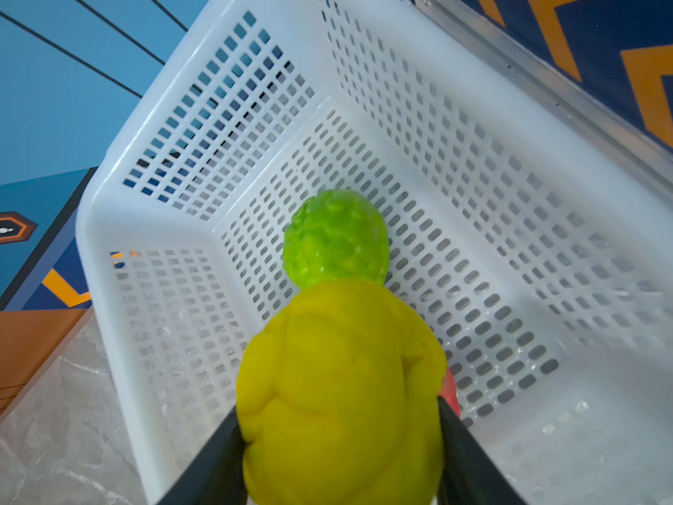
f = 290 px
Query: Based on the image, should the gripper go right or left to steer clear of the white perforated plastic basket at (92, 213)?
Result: right
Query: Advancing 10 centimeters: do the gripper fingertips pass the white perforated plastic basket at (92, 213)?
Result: no
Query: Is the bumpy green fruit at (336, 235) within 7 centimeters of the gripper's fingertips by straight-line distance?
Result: no
